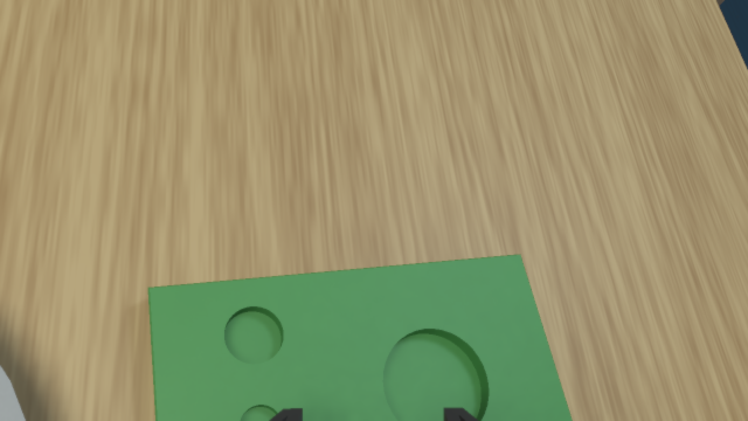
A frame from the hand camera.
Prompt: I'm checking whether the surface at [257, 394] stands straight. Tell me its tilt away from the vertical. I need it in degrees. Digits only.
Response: 90

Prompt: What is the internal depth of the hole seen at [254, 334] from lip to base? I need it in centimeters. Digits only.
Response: 0.5

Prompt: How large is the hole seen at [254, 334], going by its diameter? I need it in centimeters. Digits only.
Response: 1.7

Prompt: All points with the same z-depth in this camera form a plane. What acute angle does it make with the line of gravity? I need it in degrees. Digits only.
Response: 58

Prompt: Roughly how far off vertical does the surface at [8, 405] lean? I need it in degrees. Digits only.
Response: 88

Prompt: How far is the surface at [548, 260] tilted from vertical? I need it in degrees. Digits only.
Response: 90

